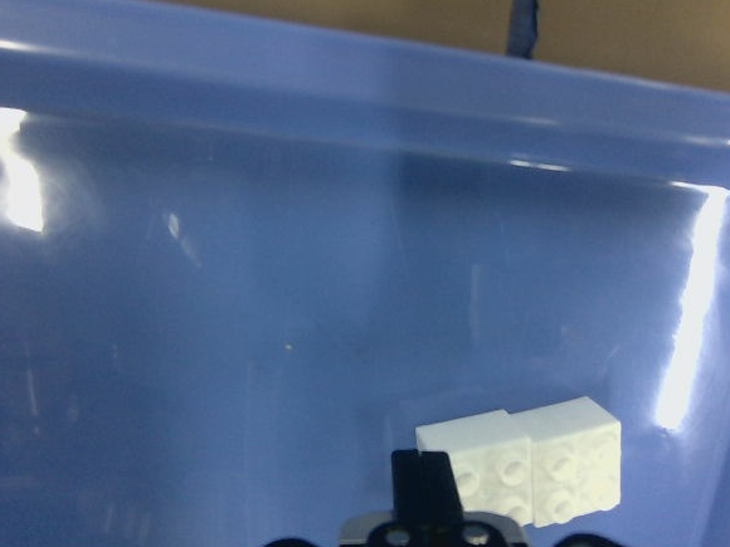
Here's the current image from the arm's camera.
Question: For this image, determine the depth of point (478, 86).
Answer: 0.138 m

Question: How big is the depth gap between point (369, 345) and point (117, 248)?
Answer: 0.024 m

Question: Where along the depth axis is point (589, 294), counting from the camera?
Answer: 0.195 m

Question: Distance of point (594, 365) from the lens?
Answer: 0.203 m

